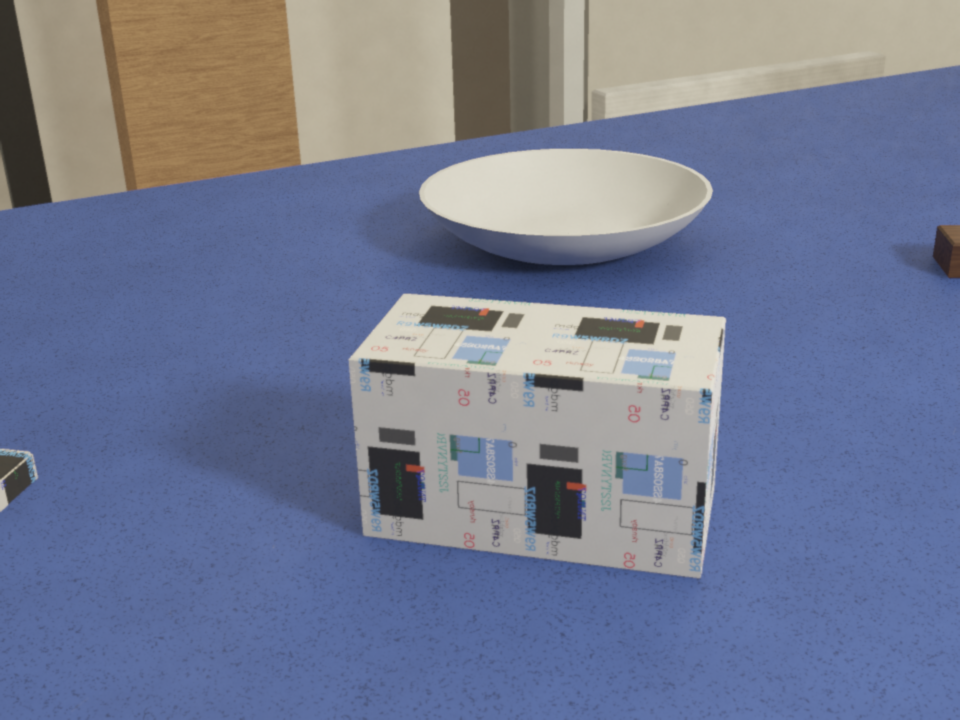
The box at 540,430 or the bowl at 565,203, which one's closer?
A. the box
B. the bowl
A
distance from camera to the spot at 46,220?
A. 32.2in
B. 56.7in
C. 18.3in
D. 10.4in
A
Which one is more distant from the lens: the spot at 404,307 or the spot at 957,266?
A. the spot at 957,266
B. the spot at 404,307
A
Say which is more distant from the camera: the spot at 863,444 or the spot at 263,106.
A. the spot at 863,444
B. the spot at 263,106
B
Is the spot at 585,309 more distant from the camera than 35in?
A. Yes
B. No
B
